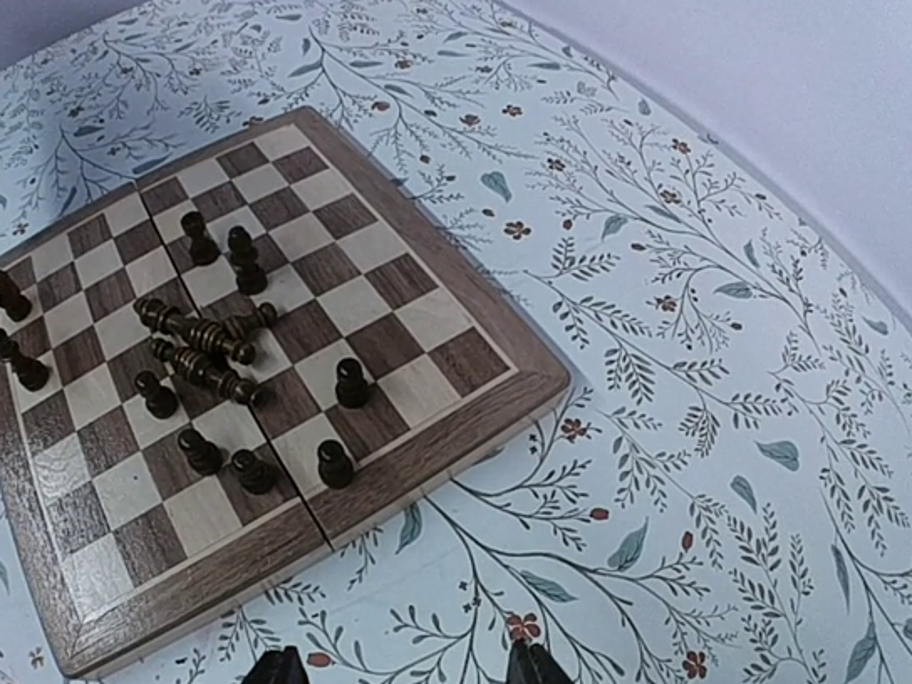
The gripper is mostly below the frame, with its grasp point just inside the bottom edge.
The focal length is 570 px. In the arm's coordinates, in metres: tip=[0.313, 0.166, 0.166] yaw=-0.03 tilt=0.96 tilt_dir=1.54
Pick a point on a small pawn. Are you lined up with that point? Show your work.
Small pawn: pixel (163, 401)
Spot straight below the gripper: (402, 675)
Offset right in the image ≈ -0.114 m
Offset up in the image ≈ 0.124 m
Image right, in the arm's axes = (cos(yaw), sin(yaw)) = (cos(-0.03), sin(-0.03)) = (1.000, -0.030)
Image up, in the arm's axes = (-sin(yaw), cos(yaw)) = (0.030, 1.000)
Move = offset right · image right + offset up · image up = -0.114 · (1.000, -0.030) + 0.124 · (0.030, 1.000) = (-0.110, 0.127) m
New position = tip + move = (0.313, 0.166) + (-0.110, 0.127) = (0.203, 0.293) m
Length of the move = √((-0.110)² + 0.127²) = 0.168 m
Lined up (within 0.02 m)? 0.168 ≥ 0.02, so no
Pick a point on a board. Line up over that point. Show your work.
Board: pixel (136, 547)
Spot straight below the gripper: (402, 675)
Offset right in the image ≈ -0.121 m
Offset up in the image ≈ 0.052 m
Image right, in the arm's axes = (cos(yaw), sin(yaw)) = (cos(-0.03), sin(-0.03)) = (1.000, -0.030)
Image up, in the arm's axes = (-sin(yaw), cos(yaw)) = (0.030, 1.000)
Move = offset right · image right + offset up · image up = -0.121 · (1.000, -0.030) + 0.052 · (0.030, 1.000) = (-0.119, 0.056) m
New position = tip + move = (0.313, 0.166) + (-0.119, 0.056) = (0.194, 0.222) m
Length of the move = √((-0.119)² + 0.056²) = 0.132 m
Already lined up (within 0.02 m)? 0.132 ≥ 0.02, so no
